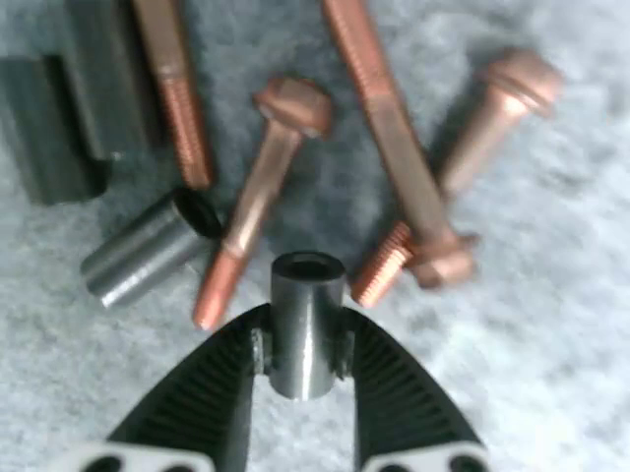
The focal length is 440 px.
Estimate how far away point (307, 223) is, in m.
0.123
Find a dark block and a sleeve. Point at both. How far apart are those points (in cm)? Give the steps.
Dark block: at (54, 129), depth ≈ 10.2 cm
Sleeve: at (307, 315), depth ≈ 10.6 cm
Offset across the image ≈ 7.2 cm
Depth offset = 10.6 − 10.2 = 0.4 cm
Distance = √(offset across the image² + depth offset²) = √(7.2² + 0.4²) = 7.2 cm
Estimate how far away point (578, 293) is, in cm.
12.8
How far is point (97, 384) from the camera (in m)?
0.143
